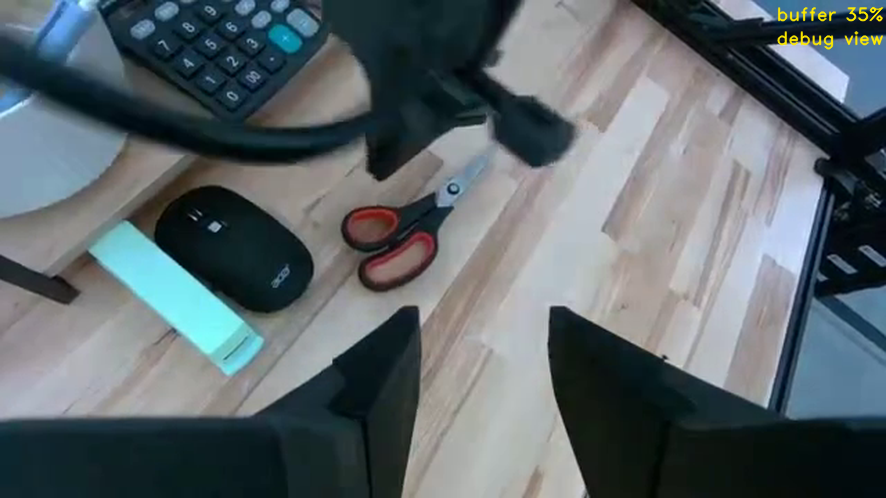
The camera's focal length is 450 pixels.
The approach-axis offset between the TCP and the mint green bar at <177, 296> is 162 millimetres.
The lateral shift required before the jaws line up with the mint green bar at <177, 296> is 183 millimetres left.
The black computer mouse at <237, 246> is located 272 millimetres from the end effector's fingertips.
